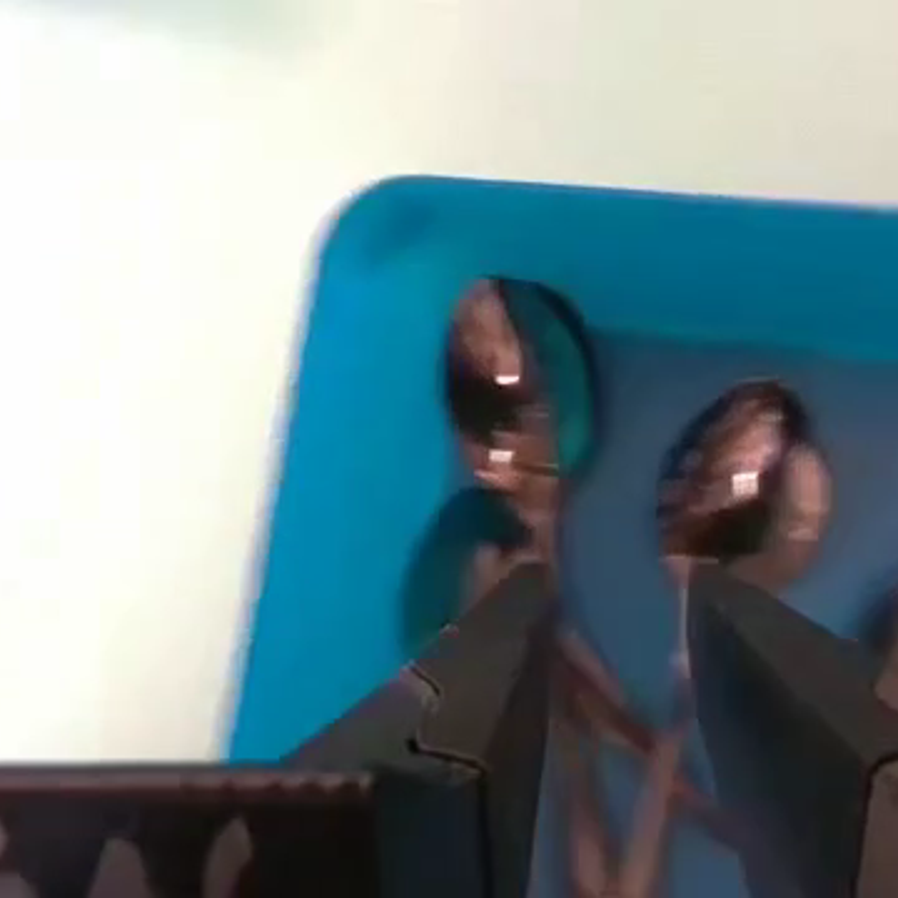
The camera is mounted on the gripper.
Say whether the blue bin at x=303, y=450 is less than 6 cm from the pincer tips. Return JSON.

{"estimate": false}

